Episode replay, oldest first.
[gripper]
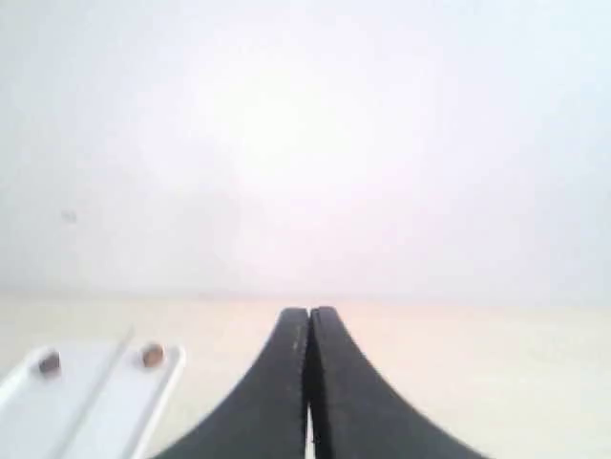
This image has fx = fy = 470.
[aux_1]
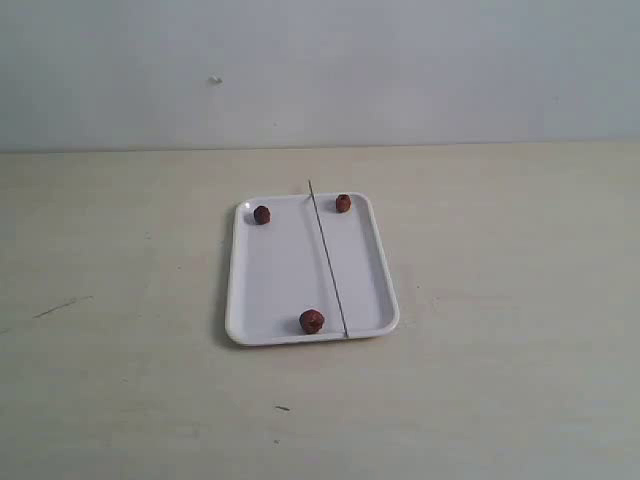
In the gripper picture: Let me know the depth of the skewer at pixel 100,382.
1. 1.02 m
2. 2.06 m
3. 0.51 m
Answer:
3
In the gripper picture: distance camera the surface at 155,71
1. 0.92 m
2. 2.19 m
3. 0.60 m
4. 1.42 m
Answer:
3
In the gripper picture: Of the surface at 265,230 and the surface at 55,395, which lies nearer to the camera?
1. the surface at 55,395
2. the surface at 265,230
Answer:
1
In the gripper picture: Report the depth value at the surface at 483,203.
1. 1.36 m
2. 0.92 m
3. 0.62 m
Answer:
3
